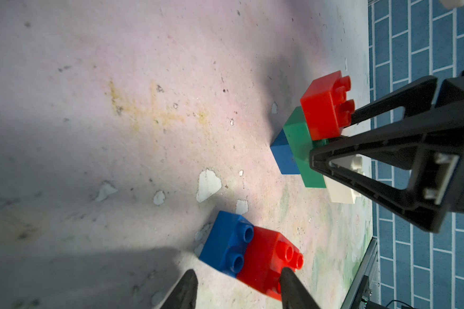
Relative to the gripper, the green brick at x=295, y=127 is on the right.
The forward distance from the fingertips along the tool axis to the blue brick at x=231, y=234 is 1.1 centimetres.
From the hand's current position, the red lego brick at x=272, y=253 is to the right.
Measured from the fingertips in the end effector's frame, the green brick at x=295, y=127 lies 4.2 centimetres to the right, 5.5 centimetres up and 6.7 centimetres forward.
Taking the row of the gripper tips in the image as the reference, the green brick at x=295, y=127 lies above it.
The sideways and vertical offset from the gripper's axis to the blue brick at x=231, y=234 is 0.3 centimetres to the left and 1.3 centimetres up.
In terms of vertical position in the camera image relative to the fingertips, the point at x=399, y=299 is further down.
